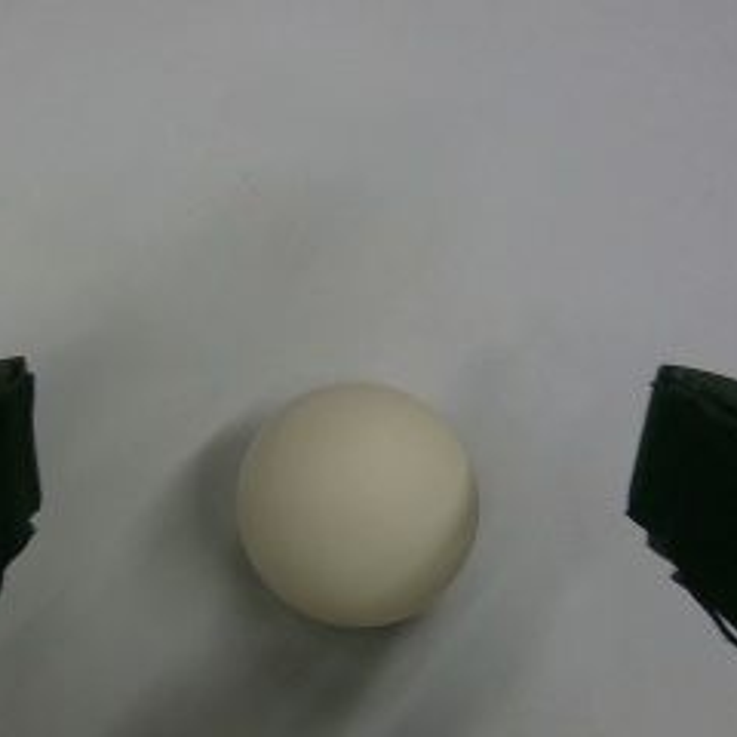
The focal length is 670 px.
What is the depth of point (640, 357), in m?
0.155
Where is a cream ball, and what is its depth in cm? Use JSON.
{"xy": [357, 505], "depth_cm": 9.7}
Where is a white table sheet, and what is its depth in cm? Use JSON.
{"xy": [545, 185], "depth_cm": 17.5}
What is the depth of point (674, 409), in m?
0.081
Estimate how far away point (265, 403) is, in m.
0.140
